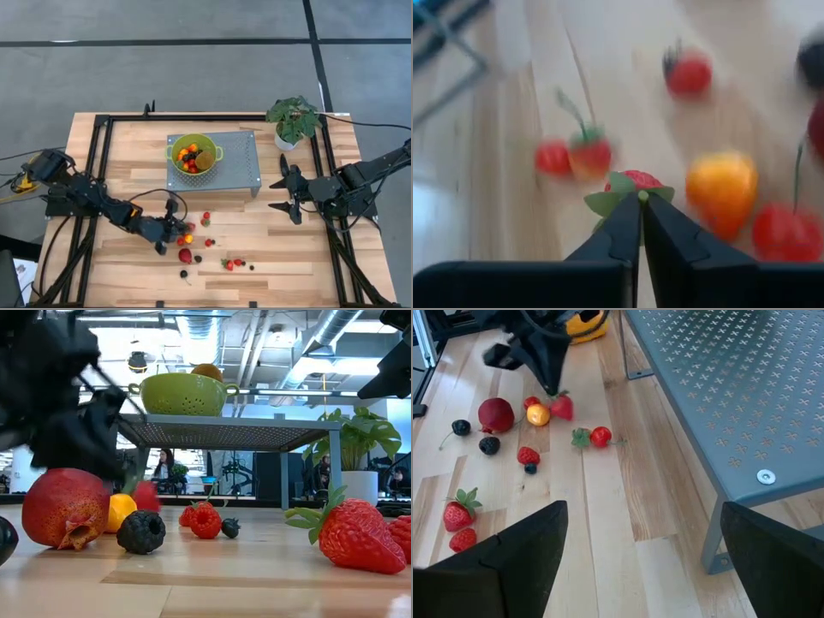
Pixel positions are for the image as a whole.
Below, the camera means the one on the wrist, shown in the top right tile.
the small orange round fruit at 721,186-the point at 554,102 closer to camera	The small orange round fruit at 721,186.
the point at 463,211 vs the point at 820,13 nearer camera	The point at 820,13.
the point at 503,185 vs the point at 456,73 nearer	The point at 503,185.
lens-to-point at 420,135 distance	0.317 m.
